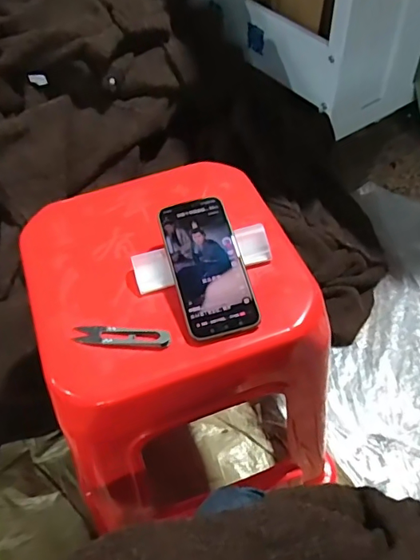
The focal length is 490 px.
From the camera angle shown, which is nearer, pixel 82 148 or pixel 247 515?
pixel 247 515

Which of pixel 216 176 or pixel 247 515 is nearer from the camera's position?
pixel 247 515

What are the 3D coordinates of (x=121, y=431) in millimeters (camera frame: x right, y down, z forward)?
(-94, 161, 513)

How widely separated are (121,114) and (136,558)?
2.736ft

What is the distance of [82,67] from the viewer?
3.126 ft

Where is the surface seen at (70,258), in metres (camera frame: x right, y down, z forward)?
(-0.163, -0.024, 0.575)

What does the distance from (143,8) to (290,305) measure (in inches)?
32.30

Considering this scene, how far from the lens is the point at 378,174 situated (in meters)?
1.411

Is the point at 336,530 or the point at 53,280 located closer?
the point at 336,530

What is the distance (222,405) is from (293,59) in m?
1.036

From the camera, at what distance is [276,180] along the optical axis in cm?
114.2

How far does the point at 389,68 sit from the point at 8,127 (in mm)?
958

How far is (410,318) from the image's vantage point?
1.099 meters

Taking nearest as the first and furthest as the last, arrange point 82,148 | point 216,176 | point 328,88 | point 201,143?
point 216,176 < point 82,148 < point 201,143 < point 328,88

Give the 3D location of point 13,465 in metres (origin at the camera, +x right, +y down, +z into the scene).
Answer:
(-0.375, 0.355, 0.923)

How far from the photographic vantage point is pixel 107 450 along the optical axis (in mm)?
536

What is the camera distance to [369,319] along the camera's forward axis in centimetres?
109.5

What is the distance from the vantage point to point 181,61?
1.055 metres

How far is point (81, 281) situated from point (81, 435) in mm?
168

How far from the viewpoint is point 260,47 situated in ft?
4.508

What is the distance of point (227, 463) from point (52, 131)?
0.721 meters

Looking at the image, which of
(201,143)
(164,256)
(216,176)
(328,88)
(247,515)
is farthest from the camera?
(328,88)

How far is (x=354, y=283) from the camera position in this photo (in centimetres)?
112.7
